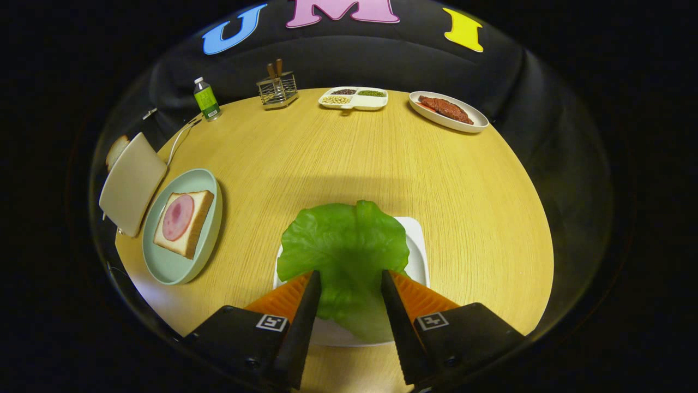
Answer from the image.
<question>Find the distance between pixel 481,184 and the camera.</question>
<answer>approximately 241mm</answer>
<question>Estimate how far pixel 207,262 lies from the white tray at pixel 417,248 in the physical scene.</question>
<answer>approximately 250mm</answer>
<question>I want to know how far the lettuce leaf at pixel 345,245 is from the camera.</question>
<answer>approximately 154mm</answer>
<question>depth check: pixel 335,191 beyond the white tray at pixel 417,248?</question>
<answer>yes</answer>
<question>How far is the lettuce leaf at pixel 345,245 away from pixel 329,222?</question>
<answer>approximately 28mm</answer>
